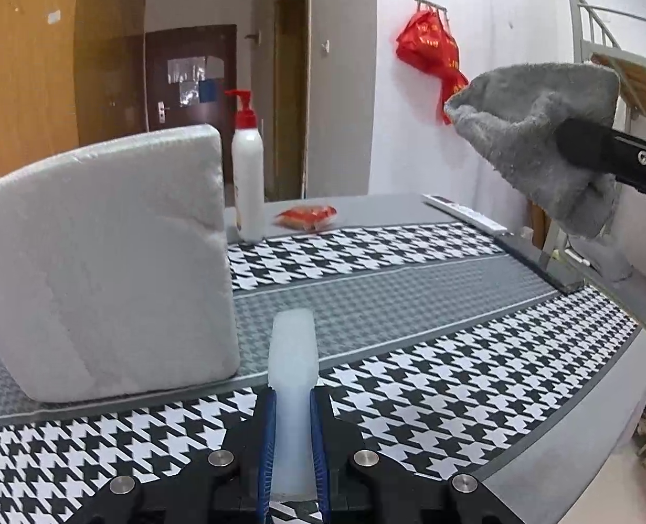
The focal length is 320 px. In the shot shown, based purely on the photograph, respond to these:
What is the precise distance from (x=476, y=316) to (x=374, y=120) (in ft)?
4.195

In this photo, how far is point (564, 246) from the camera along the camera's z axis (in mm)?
1287

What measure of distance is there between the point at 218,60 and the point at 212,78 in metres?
0.244

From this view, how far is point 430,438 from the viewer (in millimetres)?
174

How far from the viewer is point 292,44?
2.324 meters

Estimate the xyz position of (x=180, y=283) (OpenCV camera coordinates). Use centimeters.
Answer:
(-7.6, 1.0, 16.0)

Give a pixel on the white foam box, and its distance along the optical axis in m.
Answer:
(95,267), 0.137 m

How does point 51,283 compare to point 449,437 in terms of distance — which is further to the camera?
point 449,437

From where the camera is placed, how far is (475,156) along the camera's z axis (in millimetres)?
1669

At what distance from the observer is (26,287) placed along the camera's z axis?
0.122 meters

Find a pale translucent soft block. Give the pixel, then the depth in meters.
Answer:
[292,361], 0.139 meters

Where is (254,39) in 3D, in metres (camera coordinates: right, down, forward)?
(-0.656, -2.501, 2.886)

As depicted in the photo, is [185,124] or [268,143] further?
[185,124]

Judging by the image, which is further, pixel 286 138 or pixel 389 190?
pixel 286 138

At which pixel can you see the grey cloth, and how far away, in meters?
(536, 125), 0.102 meters

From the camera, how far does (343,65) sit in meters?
1.494

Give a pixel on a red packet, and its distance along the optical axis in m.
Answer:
(307,217), 0.456 m

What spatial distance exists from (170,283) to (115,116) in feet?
7.084

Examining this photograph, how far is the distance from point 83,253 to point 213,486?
0.133 meters

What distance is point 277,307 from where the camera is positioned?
292 millimetres

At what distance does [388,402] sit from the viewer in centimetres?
20.1
